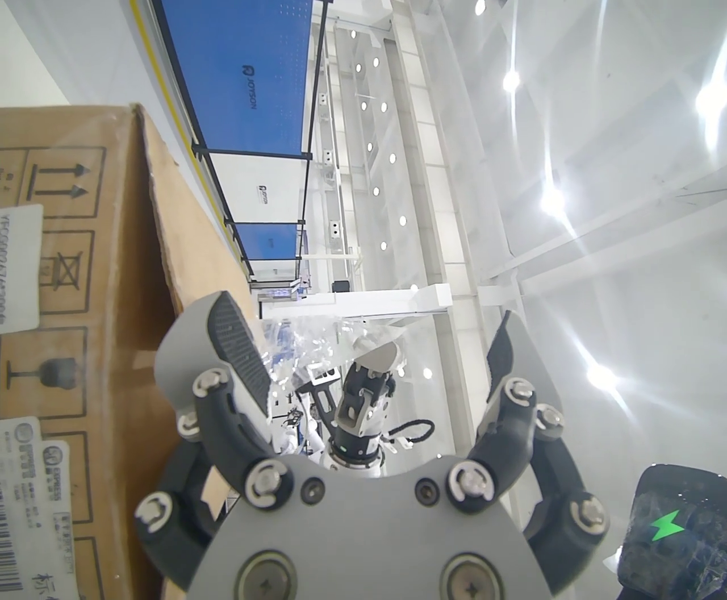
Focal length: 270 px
Can you tell me which is farther away, the point at <154, 72> or the point at <293, 151>?
Answer: point at <293, 151>
Depth estimate for the point at <128, 55>, please. [m]
Answer: 1.38
If I'm looking through this camera, how far away is the point at <292, 155> (m)?
Answer: 2.84
Judging from the image, how far is the point at <217, 130> from the point at <246, 116> (m)?
Answer: 0.33
Do you think the point at <388, 307> or the point at <246, 116> is closer to the camera?
Answer: point at <246, 116>
How far is the point at <217, 130> from me, looking through this camera (m)?
Answer: 2.41
